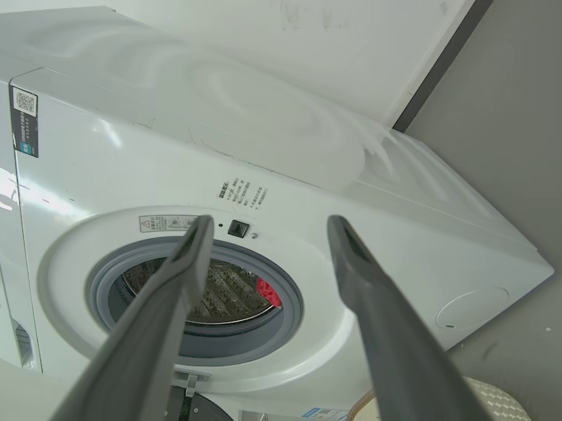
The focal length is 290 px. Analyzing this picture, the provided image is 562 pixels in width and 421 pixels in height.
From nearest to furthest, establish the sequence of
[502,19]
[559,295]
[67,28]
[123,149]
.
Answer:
[123,149]
[67,28]
[559,295]
[502,19]

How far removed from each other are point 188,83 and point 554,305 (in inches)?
25.28

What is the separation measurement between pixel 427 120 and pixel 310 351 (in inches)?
28.11

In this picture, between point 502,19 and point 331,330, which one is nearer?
point 331,330

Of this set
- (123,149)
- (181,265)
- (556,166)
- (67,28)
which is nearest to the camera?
(181,265)

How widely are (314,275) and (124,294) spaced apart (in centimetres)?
36.1

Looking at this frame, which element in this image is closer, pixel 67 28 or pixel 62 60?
pixel 62 60

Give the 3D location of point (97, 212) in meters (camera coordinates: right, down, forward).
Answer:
(-0.207, 0.002, 0.314)

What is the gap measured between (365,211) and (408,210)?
0.076 metres

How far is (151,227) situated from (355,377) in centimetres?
50.3

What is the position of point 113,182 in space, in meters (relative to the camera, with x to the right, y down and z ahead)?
(-0.176, -0.029, 0.293)

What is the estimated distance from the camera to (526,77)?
0.590 metres

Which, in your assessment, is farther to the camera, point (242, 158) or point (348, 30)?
point (348, 30)

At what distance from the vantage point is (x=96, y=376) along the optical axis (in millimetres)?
55

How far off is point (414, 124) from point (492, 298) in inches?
24.10

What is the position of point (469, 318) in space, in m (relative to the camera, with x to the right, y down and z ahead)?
(0.315, 0.181, 0.489)

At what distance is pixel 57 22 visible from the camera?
39.4 centimetres

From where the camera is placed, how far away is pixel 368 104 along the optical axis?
0.891 metres

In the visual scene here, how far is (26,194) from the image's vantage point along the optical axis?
29.7cm

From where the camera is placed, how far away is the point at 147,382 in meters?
0.059

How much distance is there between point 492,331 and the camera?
20.07 inches

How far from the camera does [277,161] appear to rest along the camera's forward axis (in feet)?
1.062

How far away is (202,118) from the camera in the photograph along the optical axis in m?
0.331
